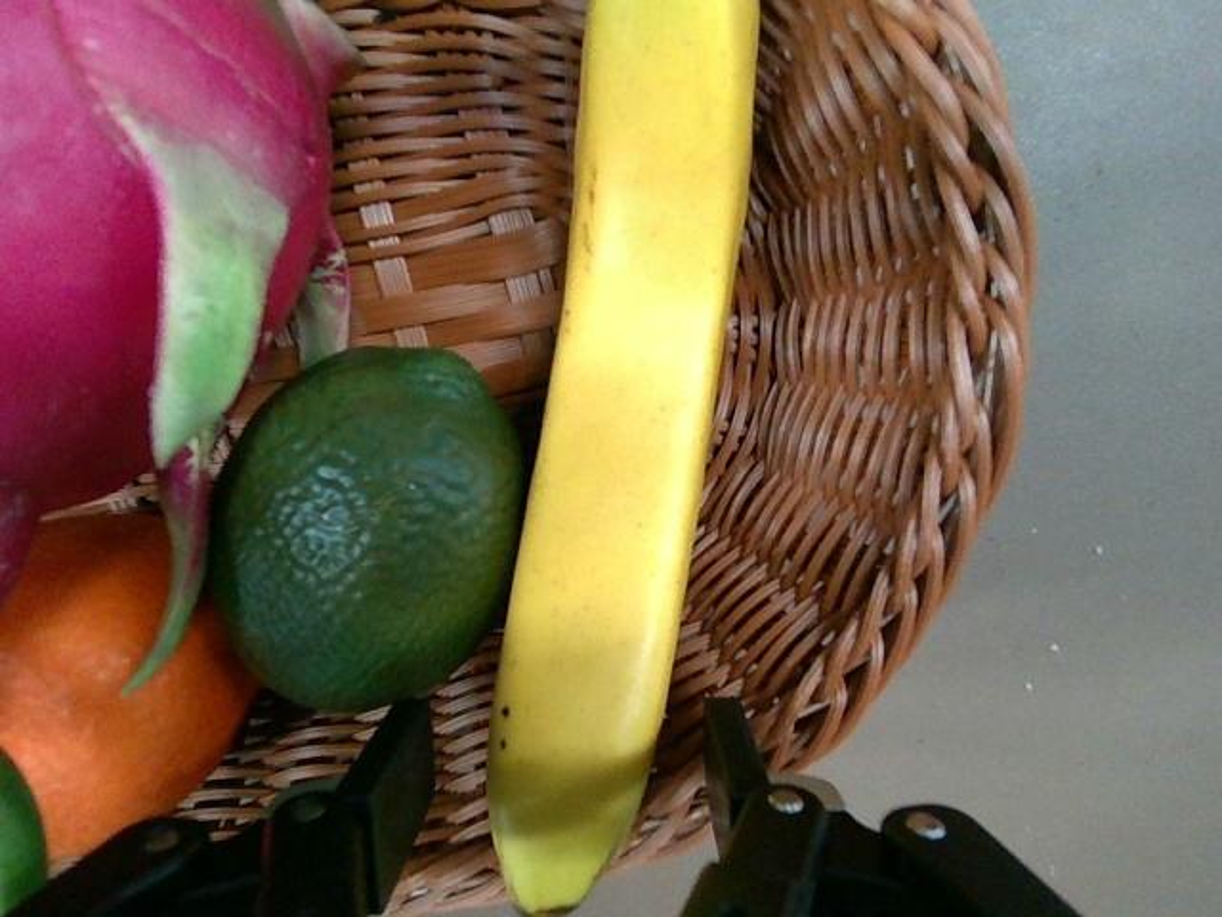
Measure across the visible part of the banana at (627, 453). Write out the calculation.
True size ≈ 3.4 cm
Edges: (540, 442), (703, 464)
Size in the image = √((703 − 540)² + (464 − 442)²) = 164 px
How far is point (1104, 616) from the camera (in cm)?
21.9
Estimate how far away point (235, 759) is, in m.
0.183
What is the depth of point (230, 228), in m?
0.108
